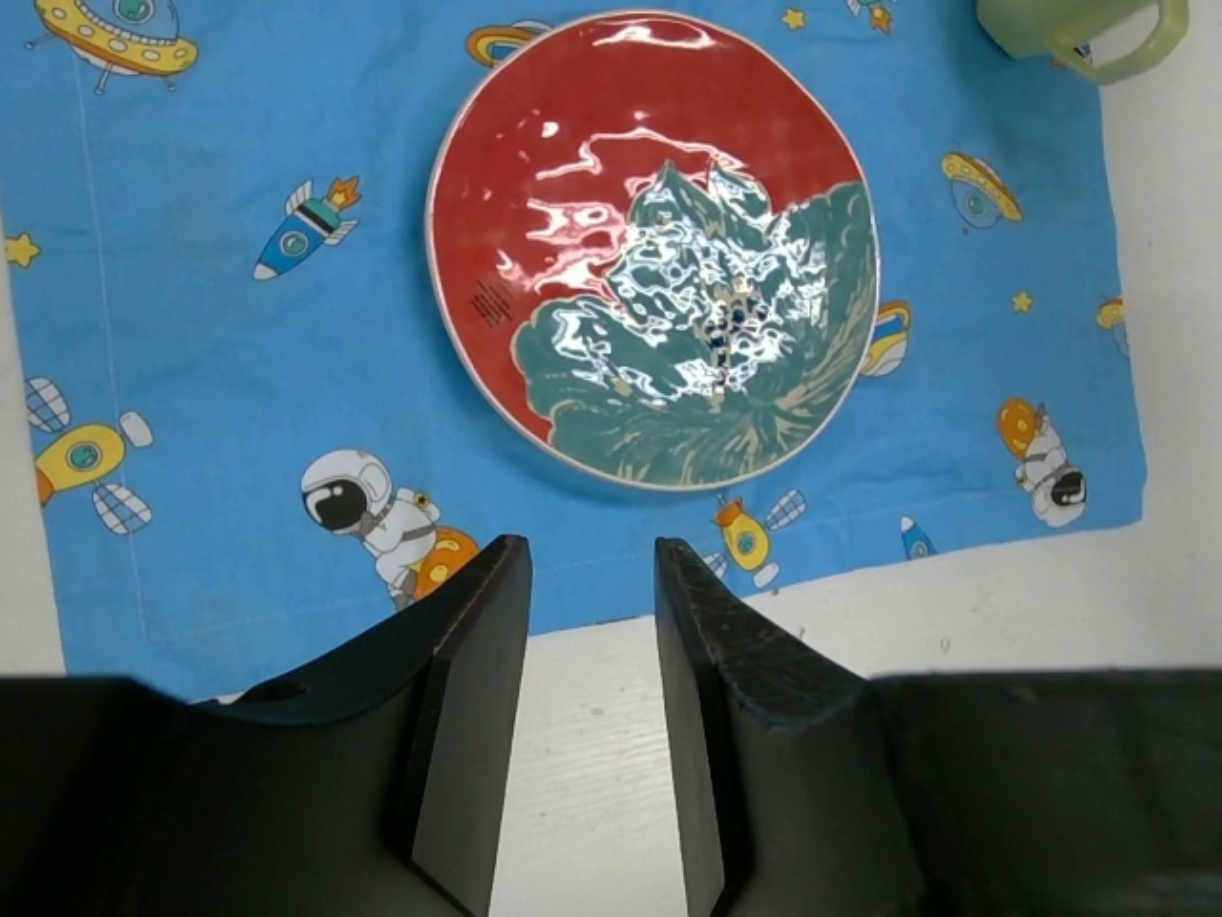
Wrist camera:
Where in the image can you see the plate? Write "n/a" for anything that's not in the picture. x=650, y=251
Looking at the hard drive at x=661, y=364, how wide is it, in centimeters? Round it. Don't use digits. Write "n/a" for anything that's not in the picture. n/a
